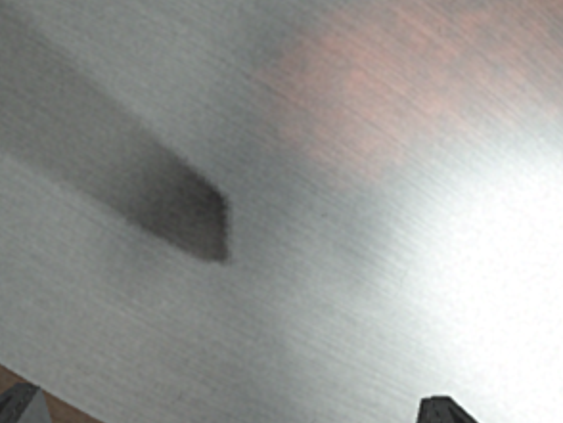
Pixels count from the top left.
how far pixel (x=525, y=324) from pixel (x=449, y=232)
(in millimeters) 36
Quick sanity check: pixel (x=202, y=171) more than 220 mm out from the camera? (yes/no) No
How far is pixel (x=108, y=125) to pixel (x=202, y=171), in millimeters? 23
In this photo, does pixel (x=525, y=324) lie less than 90 mm from the point the shot was taken from? (yes/no) No
Compute the depth of pixel (x=89, y=110) in camera coordinates. (in millimeters) 99
What's the spatial distance between pixel (x=341, y=75) and pixel (x=470, y=31), in millimeters? 29
